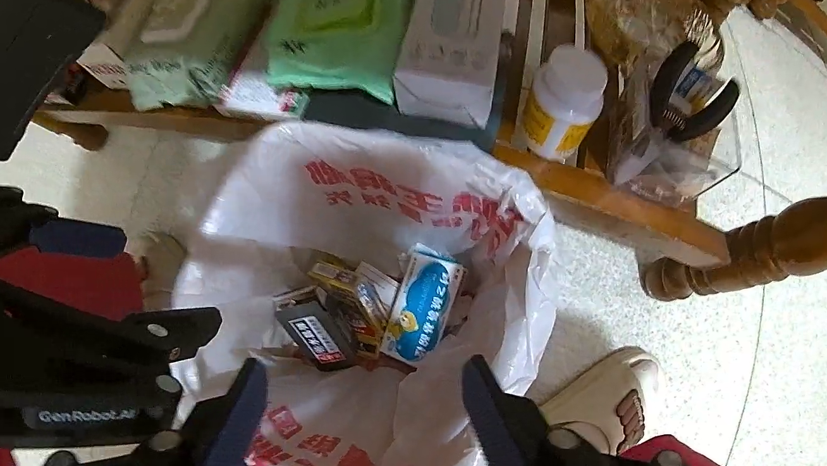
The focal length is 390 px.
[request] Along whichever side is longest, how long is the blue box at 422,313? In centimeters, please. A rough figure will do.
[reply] approx. 11 centimeters
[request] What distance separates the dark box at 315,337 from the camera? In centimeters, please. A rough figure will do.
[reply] approx. 38 centimeters
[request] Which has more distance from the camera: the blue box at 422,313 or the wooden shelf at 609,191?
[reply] the blue box
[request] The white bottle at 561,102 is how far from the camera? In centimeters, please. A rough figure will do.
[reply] approx. 20 centimeters
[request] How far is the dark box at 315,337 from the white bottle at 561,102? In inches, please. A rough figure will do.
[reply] approx. 12 inches
